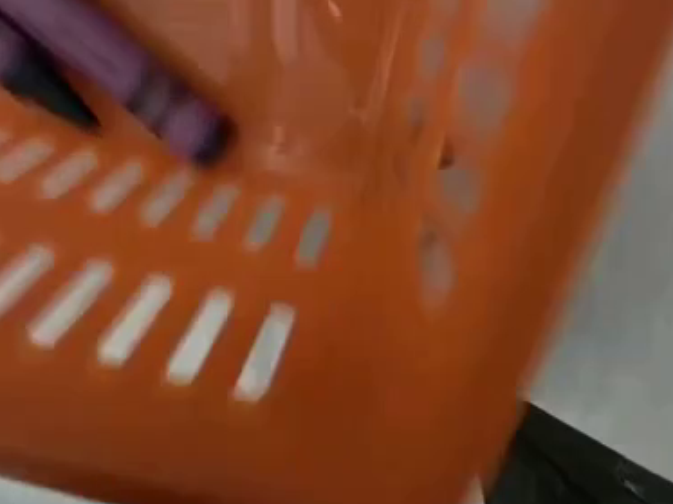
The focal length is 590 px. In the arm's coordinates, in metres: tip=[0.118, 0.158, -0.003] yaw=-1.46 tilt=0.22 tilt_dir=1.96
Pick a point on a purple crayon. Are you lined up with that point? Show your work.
Purple crayon: at (47, 9)
Going straight down, the gripper lands at: (402, 414)
Error right in the picture ≈ -0.054 m
Error up in the picture ≈ 0.067 m
Picture right, in the arm's axes = (cos(yaw), sin(yaw)) = (cos(-1.46), sin(-1.46)) = (0.111, -0.994)
Picture up, in the arm's axes = (-sin(yaw), cos(yaw)) = (0.994, 0.111)
Move = error right × picture right + error up × picture up = -0.054 × (0.111, -0.994) + 0.067 × (0.994, 0.111) = (0.061, 0.061) m
New position = tip + move = (0.118, 0.158) + (0.061, 0.061) = (0.179, 0.219) m
Length of the move = √(0.061² + 0.061²) = 0.086 m
Lined up (within 0.02 m)? 0.086 ≥ 0.02, so no
